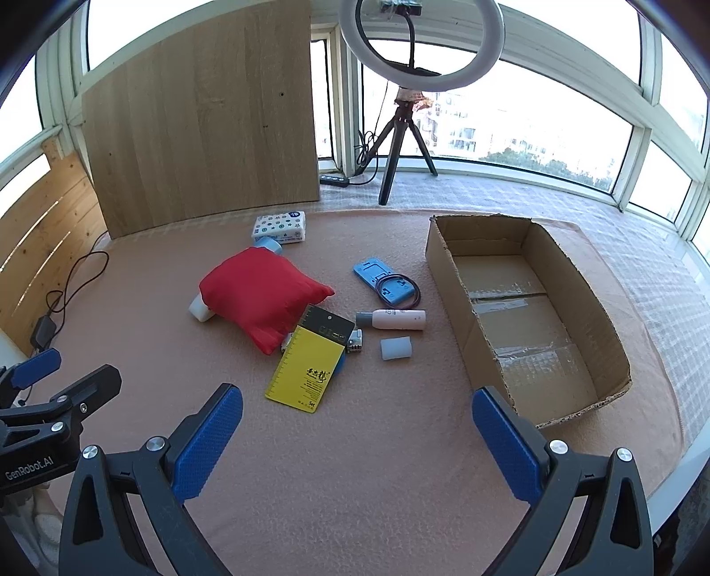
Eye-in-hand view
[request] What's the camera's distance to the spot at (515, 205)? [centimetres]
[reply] 46.1 cm
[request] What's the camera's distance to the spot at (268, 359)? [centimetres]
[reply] 26.0 cm
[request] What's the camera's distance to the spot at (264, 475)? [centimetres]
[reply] 18.7 cm
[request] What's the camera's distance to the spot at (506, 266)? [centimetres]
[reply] 33.1 cm
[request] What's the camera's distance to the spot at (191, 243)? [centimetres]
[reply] 40.3 cm
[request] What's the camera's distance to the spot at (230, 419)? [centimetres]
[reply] 9.2 cm
